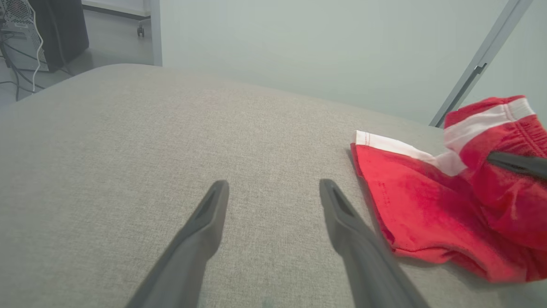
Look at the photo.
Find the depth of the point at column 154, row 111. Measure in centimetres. 29.9 centimetres.
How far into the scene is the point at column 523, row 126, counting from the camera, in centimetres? 18.1 centimetres.
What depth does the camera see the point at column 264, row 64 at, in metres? 0.687 metres.
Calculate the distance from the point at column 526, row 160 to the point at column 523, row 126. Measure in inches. 1.2 inches.
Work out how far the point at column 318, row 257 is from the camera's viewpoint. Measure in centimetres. 18.6 centimetres.
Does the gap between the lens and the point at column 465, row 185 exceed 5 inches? Yes.
